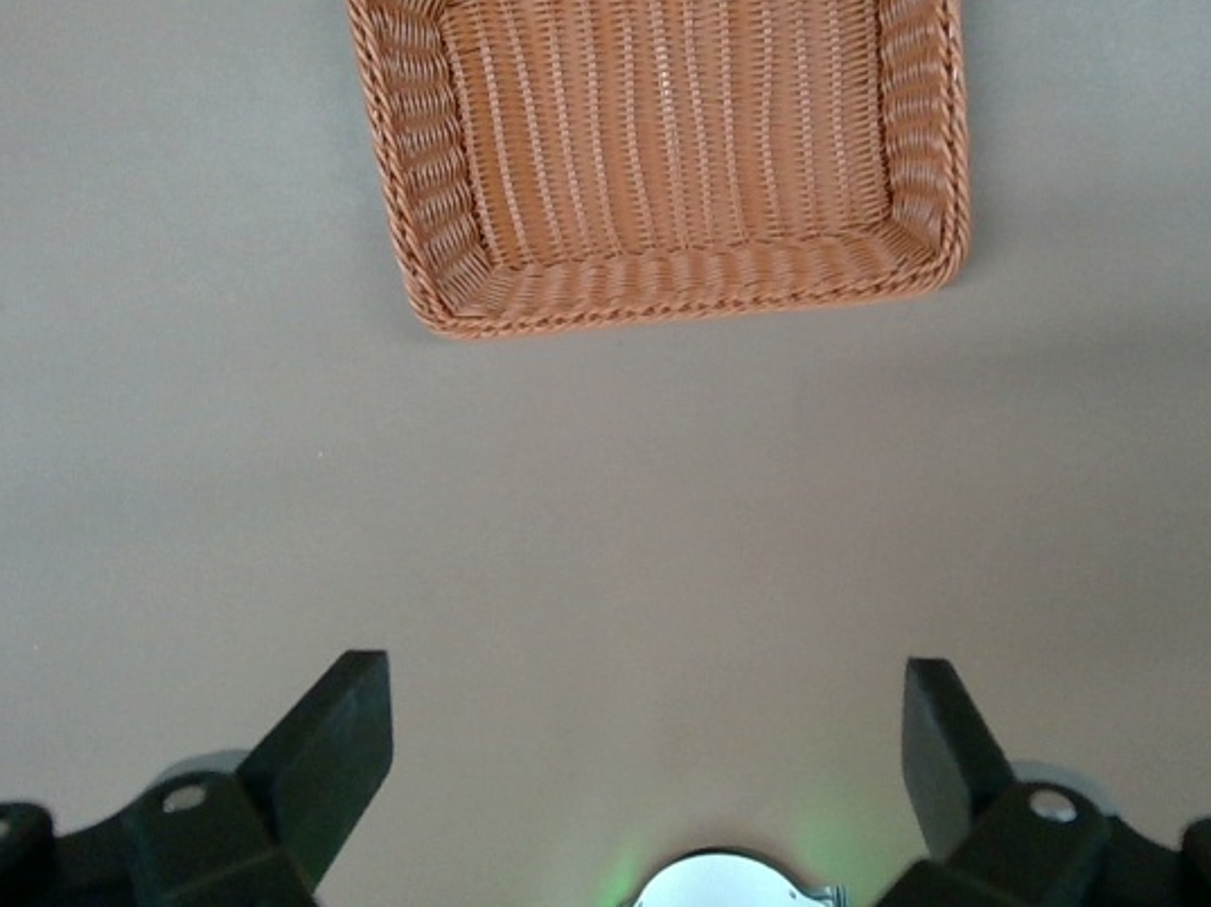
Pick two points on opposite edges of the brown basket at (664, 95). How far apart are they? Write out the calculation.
Real span ≈ 34.1 cm
Edge pixels: (374, 141), (960, 63)
Span in pixels = √((960 − 374)² + (141 − 63)²) = 591 px
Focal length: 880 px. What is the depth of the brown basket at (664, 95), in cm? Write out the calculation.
Distance = focal length × real span ÷ span in pixels = 880 × 34.1 ÷ 591 = 50.8 cm
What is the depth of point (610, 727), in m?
0.677
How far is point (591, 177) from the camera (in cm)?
57.2
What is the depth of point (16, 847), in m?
0.097
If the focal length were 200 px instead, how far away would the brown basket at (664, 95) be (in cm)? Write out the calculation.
Distance = focal length × real span ÷ span in pixels = 200 × 34.1 ÷ 591 = 11.5 cm
